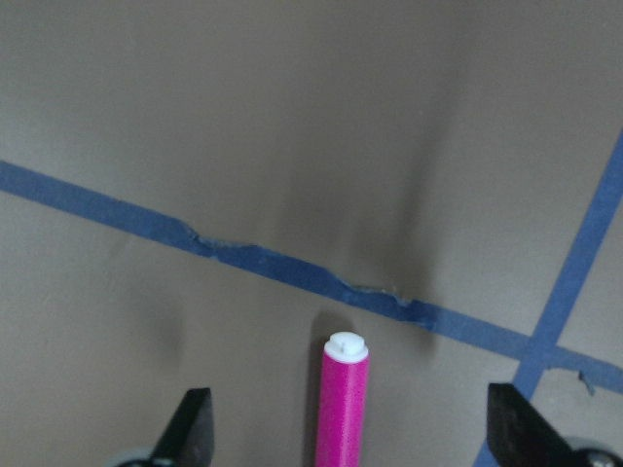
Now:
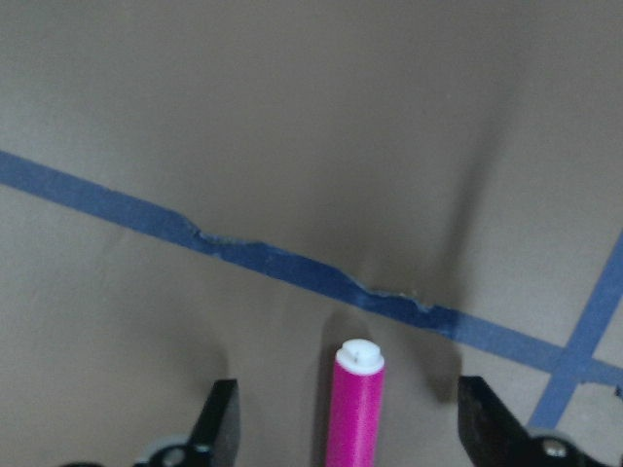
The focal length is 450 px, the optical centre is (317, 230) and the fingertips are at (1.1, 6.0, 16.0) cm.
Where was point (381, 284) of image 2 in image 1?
[363, 281]
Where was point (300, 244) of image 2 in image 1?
[289, 246]
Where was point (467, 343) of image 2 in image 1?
[443, 334]
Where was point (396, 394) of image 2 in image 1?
[380, 381]
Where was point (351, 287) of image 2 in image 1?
[337, 284]
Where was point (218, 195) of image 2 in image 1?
[215, 202]
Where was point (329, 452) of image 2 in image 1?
[319, 438]
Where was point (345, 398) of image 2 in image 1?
[333, 386]
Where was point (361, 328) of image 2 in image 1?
[347, 321]
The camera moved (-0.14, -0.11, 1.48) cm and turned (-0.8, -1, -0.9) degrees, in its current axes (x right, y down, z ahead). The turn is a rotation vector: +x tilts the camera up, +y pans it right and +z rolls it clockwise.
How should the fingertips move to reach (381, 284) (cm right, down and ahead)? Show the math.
Match in image 1: (363, 281)
Lens distortion: small, but the parallax is too slight for a reliable depth
Estimated depth ≈ 14.5 cm
Right of the camera = (x − centre x) × depth / focal length = (381 − 317) × 14.5 / 450 = 2.1 cm
Down from the camera = (y − centre y) × depth / focal length = (284 − 230) × 14.5 / 450 = 1.7 cm
Offset = (right, down, depth) − fingertips = (2.1, 1.7, 14.5) − (1.1, 6.0, 16.0) = (1.0, -4.3, -1.5) cm
Would the fingertips close on that exact spot? no
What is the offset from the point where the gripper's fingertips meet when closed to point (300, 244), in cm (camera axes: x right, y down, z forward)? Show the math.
Match in image 1: (289, 246)
Lens distortion: small
Without the rotation = (289, 246) rotated by (0.8, 1, 0.9) degrees = (297, 239)
Parallax in y = 239 − 244 = -5 px, too small to triangulate
Estimated depth ≈ 14.3 cm
Right of the camera = (x − centre x) × depth / focal length = (300 − 317) × 14.3 / 450 = -0.5 cm
Down from the camera = (y − centre y) × depth / focal length = (244 − 230) × 14.3 / 450 = 0.4 cm
Offset = (right, down, depth) − fingertips = (-0.5, 0.4, 14.3) − (1.1, 6.0, 16.0) = (-1.6, -5.6, -1.7) cm
Would the fingertips close on that exact spot? no
